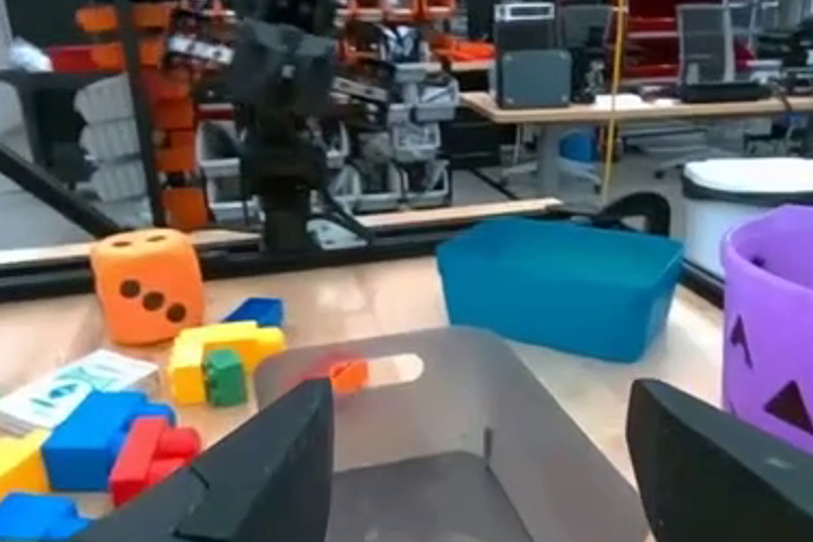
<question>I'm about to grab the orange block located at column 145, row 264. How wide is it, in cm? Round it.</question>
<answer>8 centimeters.</answer>
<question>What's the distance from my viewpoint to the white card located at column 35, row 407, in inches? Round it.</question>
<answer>18 inches.</answer>
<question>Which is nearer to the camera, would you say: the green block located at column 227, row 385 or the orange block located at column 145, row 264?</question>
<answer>The green block.</answer>
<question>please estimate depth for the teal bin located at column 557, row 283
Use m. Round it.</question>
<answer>0.53 meters.</answer>
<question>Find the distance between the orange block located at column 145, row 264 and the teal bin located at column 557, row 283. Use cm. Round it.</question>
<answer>33 centimeters.</answer>
